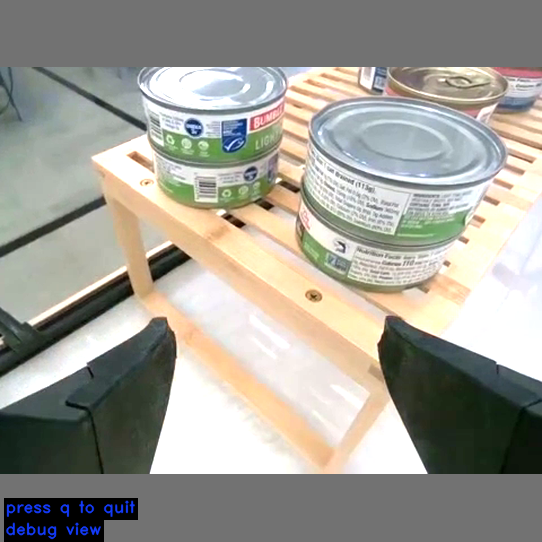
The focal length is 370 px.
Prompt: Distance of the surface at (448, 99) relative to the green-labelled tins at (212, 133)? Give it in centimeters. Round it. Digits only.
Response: 17

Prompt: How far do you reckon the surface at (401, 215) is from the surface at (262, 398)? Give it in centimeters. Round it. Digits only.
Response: 22

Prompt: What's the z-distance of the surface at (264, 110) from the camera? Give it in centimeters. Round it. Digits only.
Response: 19

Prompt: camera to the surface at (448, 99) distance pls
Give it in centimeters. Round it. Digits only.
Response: 26

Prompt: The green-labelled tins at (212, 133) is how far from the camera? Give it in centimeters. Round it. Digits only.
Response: 19

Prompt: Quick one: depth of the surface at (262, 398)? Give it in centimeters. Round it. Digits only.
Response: 32

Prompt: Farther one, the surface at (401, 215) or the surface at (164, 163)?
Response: surface at (164, 163)

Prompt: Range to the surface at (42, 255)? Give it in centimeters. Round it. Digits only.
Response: 147

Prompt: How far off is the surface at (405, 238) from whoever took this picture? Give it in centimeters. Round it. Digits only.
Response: 16

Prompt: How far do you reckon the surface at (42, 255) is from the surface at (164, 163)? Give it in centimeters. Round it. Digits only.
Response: 155

